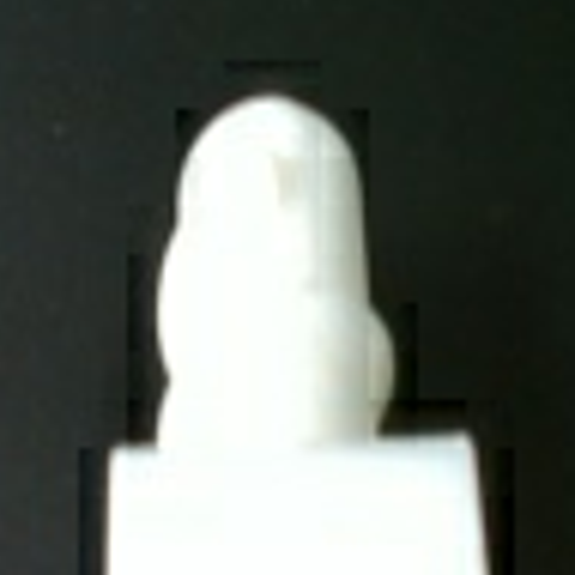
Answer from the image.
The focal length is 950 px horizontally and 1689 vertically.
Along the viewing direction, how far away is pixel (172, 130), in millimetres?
129 mm

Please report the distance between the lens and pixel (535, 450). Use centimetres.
11.6 cm

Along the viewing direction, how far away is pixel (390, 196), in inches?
5.0 in

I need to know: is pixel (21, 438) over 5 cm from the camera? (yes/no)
yes

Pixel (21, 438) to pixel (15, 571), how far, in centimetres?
1.0 cm

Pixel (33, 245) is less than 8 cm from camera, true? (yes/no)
no

